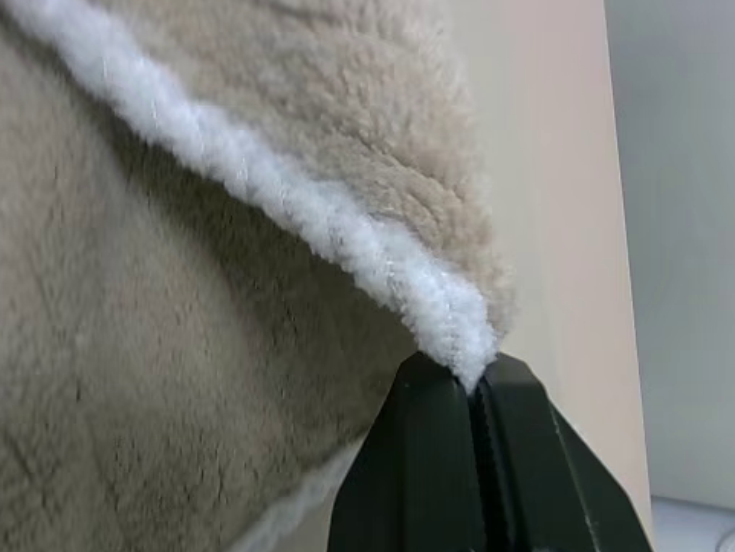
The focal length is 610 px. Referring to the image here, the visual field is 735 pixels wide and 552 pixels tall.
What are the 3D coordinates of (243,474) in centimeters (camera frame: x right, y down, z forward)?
(-1.9, 3.1, 9.2)

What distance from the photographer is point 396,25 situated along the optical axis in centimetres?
7.4

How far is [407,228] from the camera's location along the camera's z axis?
2.86 inches

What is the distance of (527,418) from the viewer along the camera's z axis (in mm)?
69

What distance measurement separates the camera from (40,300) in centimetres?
6.7

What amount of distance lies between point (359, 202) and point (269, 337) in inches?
1.27

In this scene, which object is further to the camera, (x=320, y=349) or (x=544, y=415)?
(x=320, y=349)

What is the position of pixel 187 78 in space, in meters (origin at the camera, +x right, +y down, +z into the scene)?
(-0.020, -0.022, 0.067)

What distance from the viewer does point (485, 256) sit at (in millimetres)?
75

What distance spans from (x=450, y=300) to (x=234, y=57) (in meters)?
0.04

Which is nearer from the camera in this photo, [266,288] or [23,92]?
[23,92]

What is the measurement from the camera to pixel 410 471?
2.46 inches

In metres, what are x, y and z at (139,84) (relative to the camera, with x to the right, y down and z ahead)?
(-0.024, -0.020, 0.066)

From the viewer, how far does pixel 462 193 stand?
0.244 ft

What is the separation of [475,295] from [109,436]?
5.0cm

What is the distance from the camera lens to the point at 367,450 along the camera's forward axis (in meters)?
0.07

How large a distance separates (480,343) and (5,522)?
0.06 m

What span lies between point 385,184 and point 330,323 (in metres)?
0.03

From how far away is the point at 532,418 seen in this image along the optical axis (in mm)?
69
